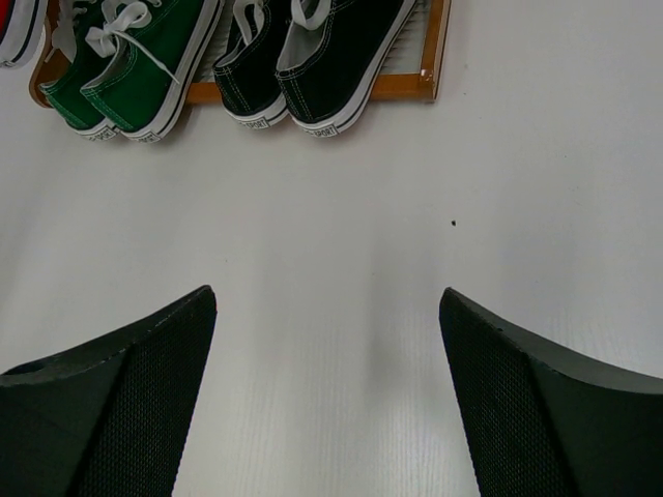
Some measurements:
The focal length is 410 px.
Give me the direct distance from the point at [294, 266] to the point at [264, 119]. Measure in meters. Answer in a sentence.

The vector from the point at [294, 266] to the point at [264, 119] has a length of 0.133 meters.

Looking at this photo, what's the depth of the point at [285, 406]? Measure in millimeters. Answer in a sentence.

Seen from the camera, the point at [285, 406] lies at a depth of 327 millimeters.

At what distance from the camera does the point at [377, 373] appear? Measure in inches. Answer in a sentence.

The distance from the camera to the point at [377, 373] is 12.3 inches.

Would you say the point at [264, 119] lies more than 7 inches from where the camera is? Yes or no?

Yes

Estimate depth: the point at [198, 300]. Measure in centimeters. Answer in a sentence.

The point at [198, 300] is at a depth of 13.2 centimeters.

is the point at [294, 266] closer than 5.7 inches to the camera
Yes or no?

No

